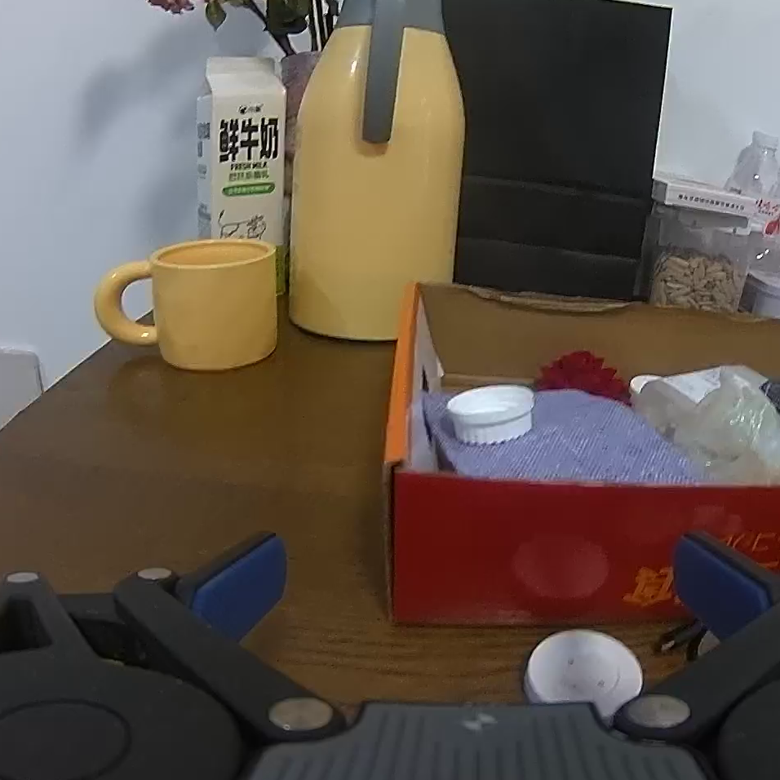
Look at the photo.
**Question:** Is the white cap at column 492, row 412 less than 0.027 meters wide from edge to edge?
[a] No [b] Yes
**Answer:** a

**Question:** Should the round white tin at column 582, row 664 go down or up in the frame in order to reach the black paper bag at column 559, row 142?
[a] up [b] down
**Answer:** a

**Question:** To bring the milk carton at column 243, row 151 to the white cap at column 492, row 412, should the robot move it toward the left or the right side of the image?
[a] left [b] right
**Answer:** b

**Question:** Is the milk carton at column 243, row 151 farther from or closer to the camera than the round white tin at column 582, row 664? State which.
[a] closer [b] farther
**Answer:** b

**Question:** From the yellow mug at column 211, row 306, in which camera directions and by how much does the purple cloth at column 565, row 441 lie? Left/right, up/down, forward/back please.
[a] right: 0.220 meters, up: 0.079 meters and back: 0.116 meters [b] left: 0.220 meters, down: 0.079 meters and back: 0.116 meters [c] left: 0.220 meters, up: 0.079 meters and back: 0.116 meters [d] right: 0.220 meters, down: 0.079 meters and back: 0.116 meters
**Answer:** d

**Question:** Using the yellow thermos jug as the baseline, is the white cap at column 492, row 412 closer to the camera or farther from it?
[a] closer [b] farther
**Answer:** a

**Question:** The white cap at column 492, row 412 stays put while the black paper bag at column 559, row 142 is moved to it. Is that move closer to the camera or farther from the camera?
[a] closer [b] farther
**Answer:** a

